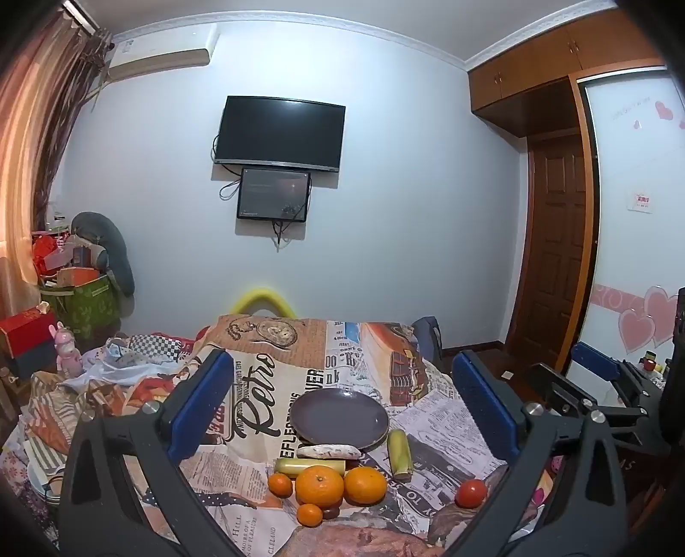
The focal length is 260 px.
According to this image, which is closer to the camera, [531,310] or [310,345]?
[310,345]

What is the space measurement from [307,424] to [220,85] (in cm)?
181.6

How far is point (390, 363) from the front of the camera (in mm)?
712

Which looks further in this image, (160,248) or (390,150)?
(390,150)

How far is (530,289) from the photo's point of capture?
74.10 inches

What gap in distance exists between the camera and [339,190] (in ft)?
5.078

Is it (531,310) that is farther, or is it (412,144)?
(531,310)

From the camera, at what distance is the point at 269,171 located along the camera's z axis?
134.5cm

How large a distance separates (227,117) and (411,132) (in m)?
1.206

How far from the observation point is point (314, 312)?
1.648 meters

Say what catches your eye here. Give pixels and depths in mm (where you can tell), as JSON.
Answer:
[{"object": "newspaper-print cloth", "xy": [266, 432], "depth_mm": 405}, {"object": "purple plate", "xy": [341, 417], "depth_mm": 483}, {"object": "red tomato", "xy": [470, 493]}]

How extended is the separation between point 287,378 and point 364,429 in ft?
0.787

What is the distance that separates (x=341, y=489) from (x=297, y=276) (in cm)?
136.7

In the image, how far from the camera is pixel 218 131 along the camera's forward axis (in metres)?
1.279

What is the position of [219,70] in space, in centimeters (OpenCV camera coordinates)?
(-80.5, -133.3, 117.2)

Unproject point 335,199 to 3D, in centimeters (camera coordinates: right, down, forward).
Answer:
(-5.3, -46.3, 155.0)

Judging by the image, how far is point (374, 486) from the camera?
27.6 centimetres

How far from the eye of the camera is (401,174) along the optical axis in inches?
64.22
